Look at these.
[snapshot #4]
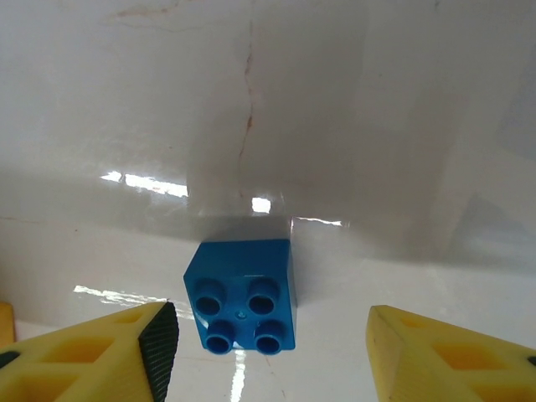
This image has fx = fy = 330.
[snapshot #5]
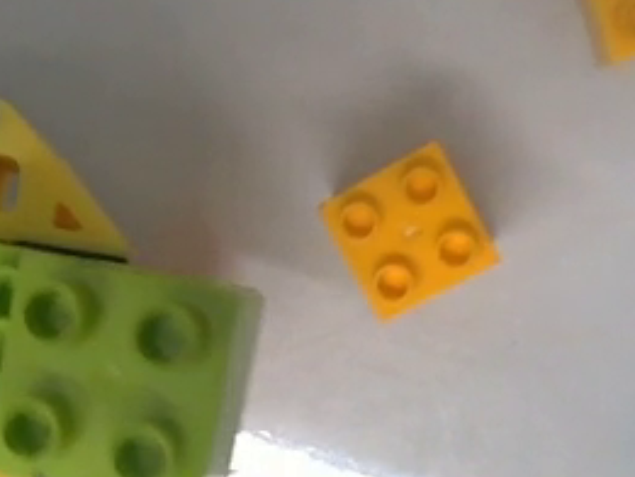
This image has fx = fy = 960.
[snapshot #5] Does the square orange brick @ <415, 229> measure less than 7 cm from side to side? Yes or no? yes
